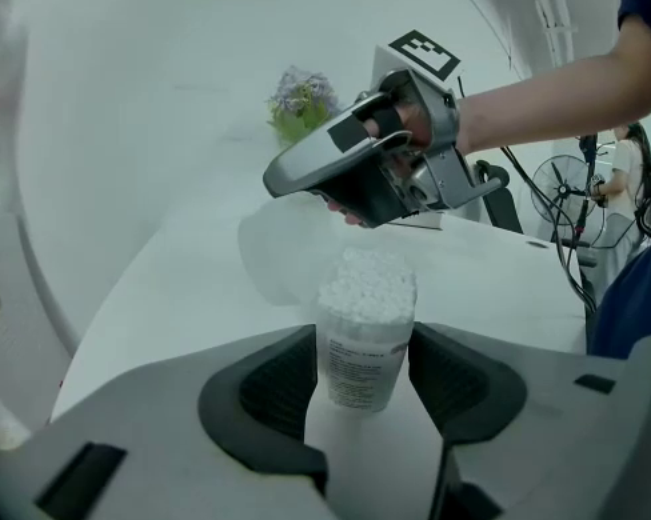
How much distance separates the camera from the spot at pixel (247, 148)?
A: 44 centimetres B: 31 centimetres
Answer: A
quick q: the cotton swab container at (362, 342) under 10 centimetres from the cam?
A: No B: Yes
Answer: B
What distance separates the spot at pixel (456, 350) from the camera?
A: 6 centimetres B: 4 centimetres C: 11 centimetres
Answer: A
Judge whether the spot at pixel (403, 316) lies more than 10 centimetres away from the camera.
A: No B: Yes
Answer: A
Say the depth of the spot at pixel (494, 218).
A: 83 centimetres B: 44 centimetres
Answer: A
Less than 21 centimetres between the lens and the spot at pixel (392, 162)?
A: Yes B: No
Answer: A
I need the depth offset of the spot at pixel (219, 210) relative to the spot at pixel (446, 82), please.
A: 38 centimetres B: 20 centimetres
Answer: A
